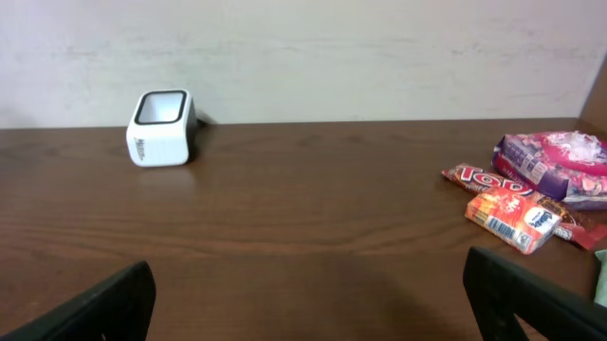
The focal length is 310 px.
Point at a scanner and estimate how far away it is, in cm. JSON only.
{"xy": [162, 128], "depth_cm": 44.2}
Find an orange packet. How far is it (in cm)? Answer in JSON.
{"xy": [513, 217], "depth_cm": 32.4}
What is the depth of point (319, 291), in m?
0.28
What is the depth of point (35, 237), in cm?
34.9
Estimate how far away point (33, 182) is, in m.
0.45
